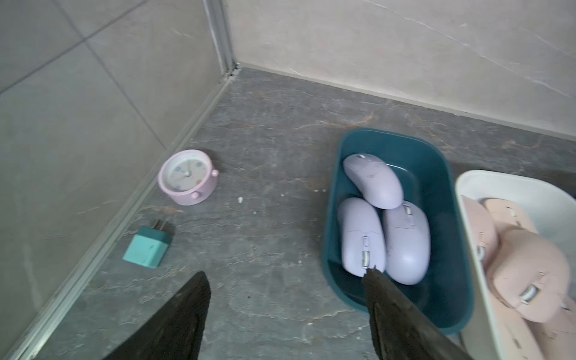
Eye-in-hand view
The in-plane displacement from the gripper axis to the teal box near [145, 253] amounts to 197 millimetres to the left and 132 millimetres down.
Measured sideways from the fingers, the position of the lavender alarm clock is 166 millimetres to the left.
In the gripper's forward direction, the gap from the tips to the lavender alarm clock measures 240 millimetres.
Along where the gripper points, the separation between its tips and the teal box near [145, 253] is 140 millimetres.
